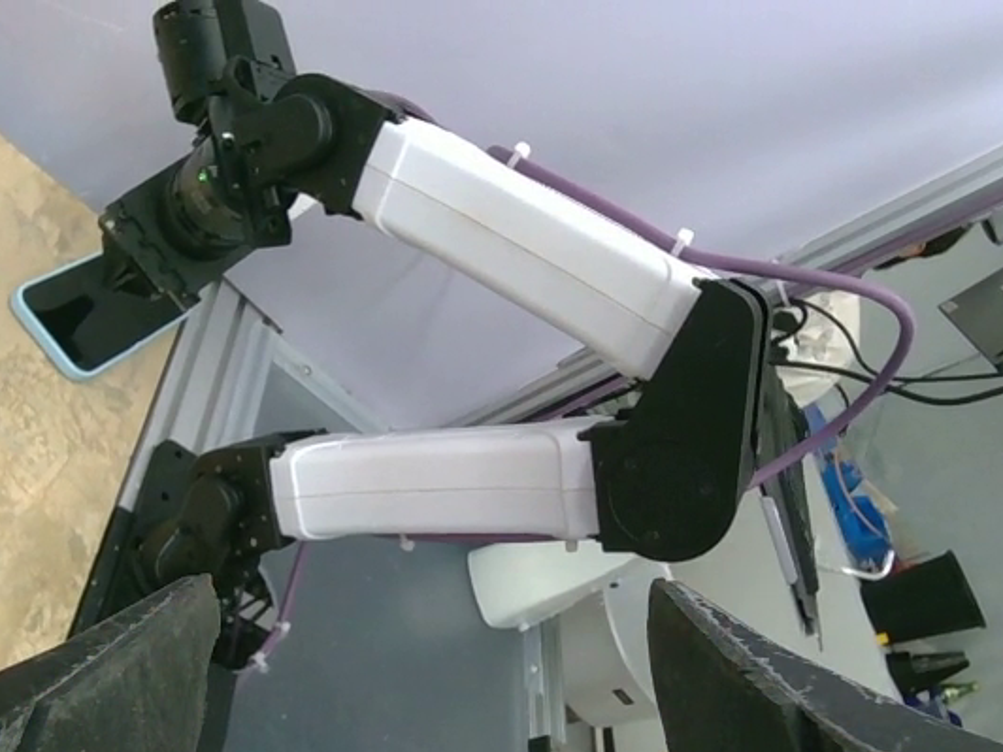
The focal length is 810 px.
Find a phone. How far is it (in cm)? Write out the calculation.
Position in the image: (87, 321)
Opposite edges: (71, 265), (128, 355)
Size in the image = √((128 - 71)² + (355 - 265)²) = 107 px
True size ≈ 7.7 cm
Depth = focal length × true size / size in the image = 810 × 7.7 / 107 = 58.3 cm
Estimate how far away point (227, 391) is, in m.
0.691
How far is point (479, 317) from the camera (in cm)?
76.5
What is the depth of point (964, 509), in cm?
264.4
